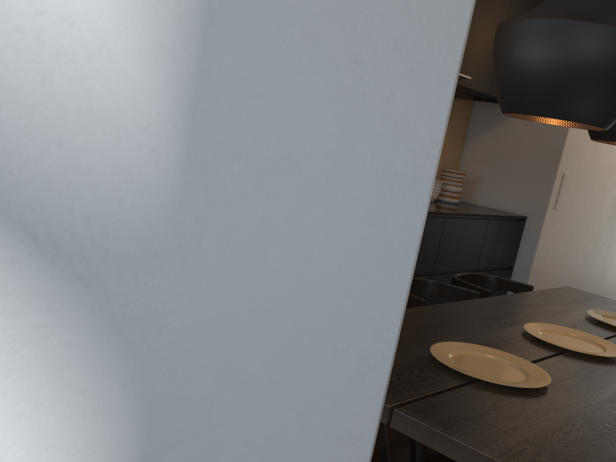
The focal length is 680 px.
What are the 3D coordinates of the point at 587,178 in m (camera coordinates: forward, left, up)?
(5.89, -2.37, 0.44)

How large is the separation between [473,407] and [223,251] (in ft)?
5.26

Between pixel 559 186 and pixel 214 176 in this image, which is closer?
pixel 214 176

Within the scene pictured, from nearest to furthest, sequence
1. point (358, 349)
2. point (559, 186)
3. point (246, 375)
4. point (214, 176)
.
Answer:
point (214, 176)
point (246, 375)
point (358, 349)
point (559, 186)

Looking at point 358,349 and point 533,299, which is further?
point 533,299

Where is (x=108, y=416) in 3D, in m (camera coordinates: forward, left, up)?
(0.19, 0.06, -0.05)

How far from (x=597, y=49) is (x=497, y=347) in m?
1.02

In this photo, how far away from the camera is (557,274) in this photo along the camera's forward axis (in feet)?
19.6

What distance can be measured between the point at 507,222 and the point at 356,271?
528cm

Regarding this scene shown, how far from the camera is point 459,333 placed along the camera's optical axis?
2.37m

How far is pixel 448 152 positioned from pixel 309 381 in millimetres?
5682

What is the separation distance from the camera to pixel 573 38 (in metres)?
1.69

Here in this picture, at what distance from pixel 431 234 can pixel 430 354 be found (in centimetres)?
252

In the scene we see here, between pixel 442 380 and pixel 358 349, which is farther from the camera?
pixel 442 380

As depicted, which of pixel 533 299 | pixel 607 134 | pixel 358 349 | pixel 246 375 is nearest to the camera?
pixel 246 375

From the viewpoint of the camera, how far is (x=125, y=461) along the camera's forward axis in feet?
0.65

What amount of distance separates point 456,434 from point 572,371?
84 cm

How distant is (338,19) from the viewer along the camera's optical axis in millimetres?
222

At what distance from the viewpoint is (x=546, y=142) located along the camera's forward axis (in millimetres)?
5456

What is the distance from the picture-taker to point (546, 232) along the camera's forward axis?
5541 millimetres

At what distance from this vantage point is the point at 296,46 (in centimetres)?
21

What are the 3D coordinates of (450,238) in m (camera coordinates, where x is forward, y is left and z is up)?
(4.71, -0.98, -0.05)

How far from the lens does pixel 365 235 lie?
261mm
